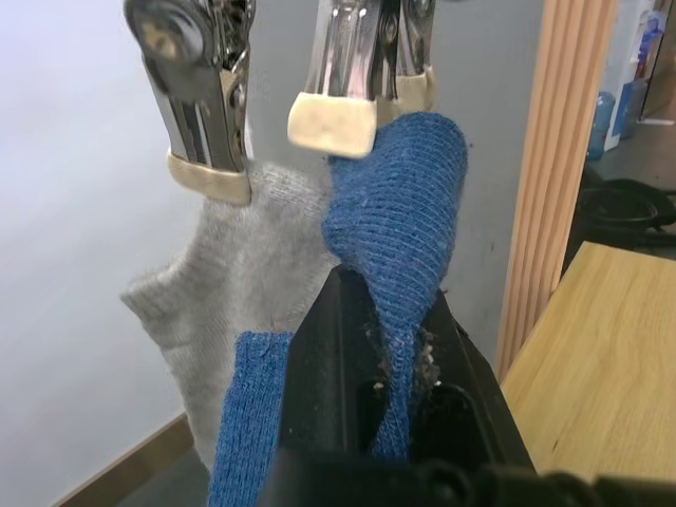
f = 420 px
How far from the camera would you say the grey sock at pixel (x=227, y=279) is in centimetres? -> 12.6
How far from the camera would you say point (x=656, y=425) is in centimetres? -> 23.8
How far from the camera would you say point (x=223, y=432) is in centimetres? -> 9.0
How far from the camera would you say point (x=529, y=274) is in centimetres? -> 40.0
How far from the camera would you say point (x=438, y=302) is in centimetres? -> 7.4
How far from the camera would you say point (x=631, y=330) is in centimetres? -> 30.1
Can you measure point (x=557, y=119) to point (x=438, y=302) in centimetres? -> 31.2
